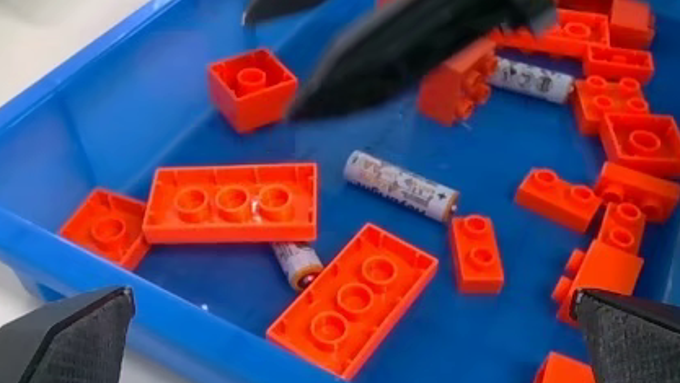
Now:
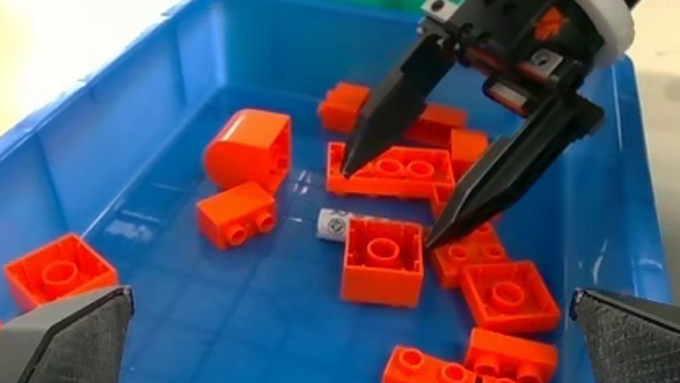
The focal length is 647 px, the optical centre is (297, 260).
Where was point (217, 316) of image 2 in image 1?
[380, 130]
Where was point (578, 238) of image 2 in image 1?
out of view
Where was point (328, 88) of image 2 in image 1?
out of view
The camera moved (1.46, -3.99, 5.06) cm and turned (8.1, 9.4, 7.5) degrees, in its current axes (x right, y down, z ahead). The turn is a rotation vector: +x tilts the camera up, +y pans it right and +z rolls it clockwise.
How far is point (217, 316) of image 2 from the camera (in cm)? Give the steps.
In image 1: (380, 130)
Lens distortion: small
Without the rotation = (380, 130) rotated by (-8.1, -9.4, -7.5) degrees = (262, 221)
Shift in y = 221 - 316 = -95 px
Pixels from centre = 221 - 260 = -39 px
Depth = (focal length * move down - pixels from centre * move ahead) / shift = (647 * (-3.99) - (-39) * 5.06) / (-95) = (-2581.53 - (-197.34)) / (-95) = -2384.19 / (-95) = 25.1 cm
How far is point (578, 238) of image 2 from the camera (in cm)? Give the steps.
In image 1: out of view, so can't triangulate
Depth by eye: about 27.1 cm
